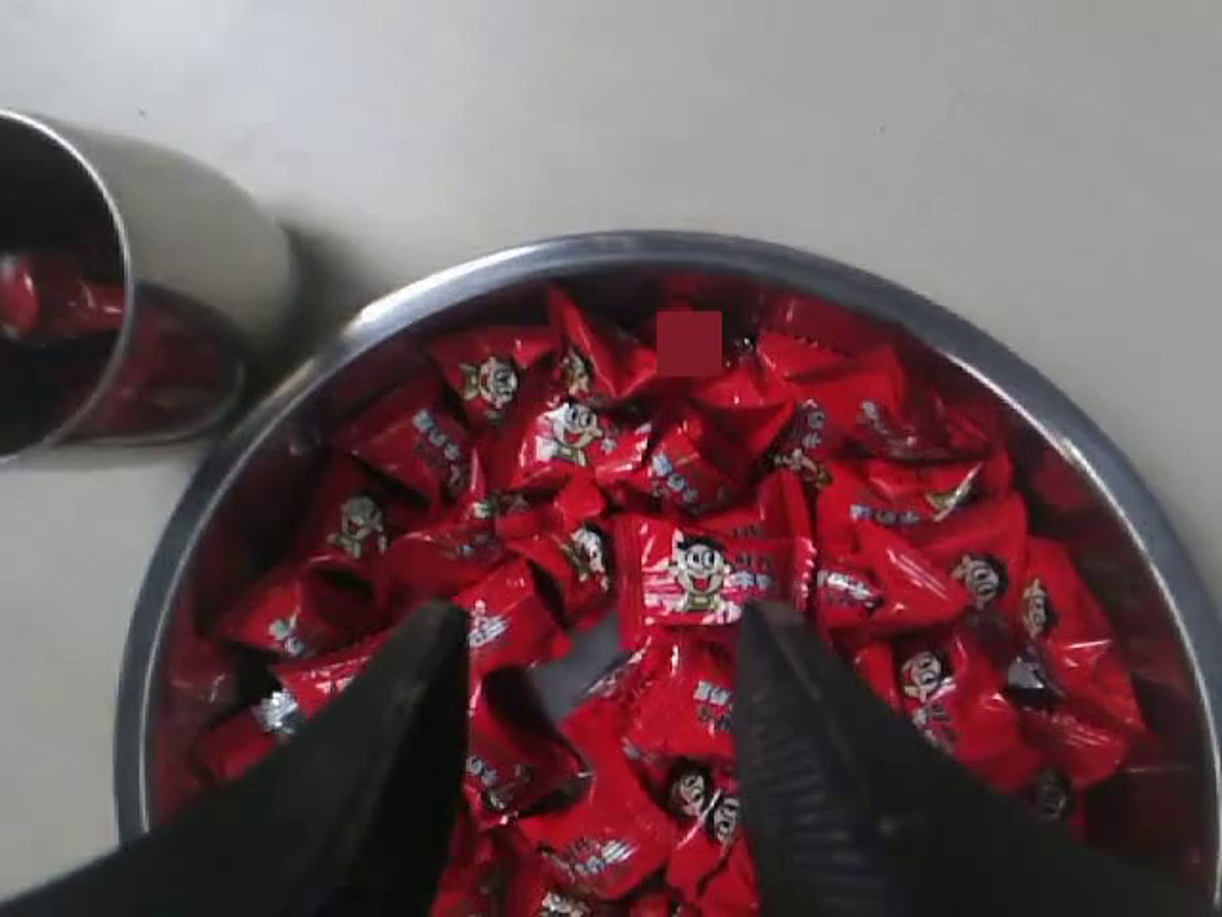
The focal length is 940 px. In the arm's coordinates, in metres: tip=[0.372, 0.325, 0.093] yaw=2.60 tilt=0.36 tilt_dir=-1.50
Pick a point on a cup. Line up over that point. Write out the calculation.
Cup: pixel (184, 251)
Where the gripper would land: (677, 548)
Offset right in the image ≈ -0.091 m
Offset up in the image ≈ 0.058 m
Image right, in the arm's axes = (cos(yaw), sin(yaw)) = (cos(2.60), sin(2.60)) = (-0.857, 0.516)
Image up, in the arm's axes = (-sin(yaw), cos(yaw)) = (-0.516, -0.857)
Move = offset right · image right + offset up · image up = -0.091 · (-0.857, 0.516) + 0.058 · (-0.516, -0.857) = (0.048, -0.097) m
New position = tip + move = (0.372, 0.325) + (0.048, -0.097) = (0.420, 0.228) m
Length of the move = √(0.048² + (-0.097)²) = 0.108 m
Lined up before moving (within 0.02 m)? 0.108 ≥ 0.02, so no
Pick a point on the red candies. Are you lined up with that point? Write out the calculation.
Red candies: pixel (697, 562)
Where the gripper would land: (677, 548)
Offset right in the image ≈ 0.004 m
Offset up in the image ≈ -0.002 m
Image right, in the arm's axes = (cos(yaw), sin(yaw)) = (cos(2.60), sin(2.60)) = (-0.857, 0.516)
Image up, in the arm's axes = (-sin(yaw), cos(yaw)) = (-0.516, -0.857)
Move = offset right · image right + offset up · image up = 0.004 · (-0.857, 0.516) + (-0.002) · (-0.516, -0.857) = (-0.002, 0.004) m
New position = tip + move = (0.372, 0.325) + (-0.002, 0.004) = (0.370, 0.329) m
Length of the move = √((-0.002)² + 0.004²) = 0.004 m
Lined up (within 0.02 m)? 0.004 < 0.02, so yes
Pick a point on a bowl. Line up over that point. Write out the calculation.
Bowl: pixel (1127, 518)
Where the gripper would land: (677, 548)
Offset right in the image ≈ 0.085 m
Offset up in the image ≈ 0.010 m
Image right, in the arm's axes = (cos(yaw), sin(yaw)) = (cos(2.60), sin(2.60)) = (-0.857, 0.516)
Image up, in the arm's axes = (-sin(yaw), cos(yaw)) = (-0.516, -0.857)
Move = offset right · image right + offset up · image up = 0.085 · (-0.857, 0.516) + 0.010 · (-0.516, -0.857) = (-0.078, 0.035) m
New position = tip + move = (0.372, 0.325) + (-0.078, 0.035) = (0.294, 0.360) m
Length of the move = √((-0.078)² + 0.035²) = 0.085 m
Lined up before moving (within 0.02 m)? 0.085 ≥ 0.02, so no
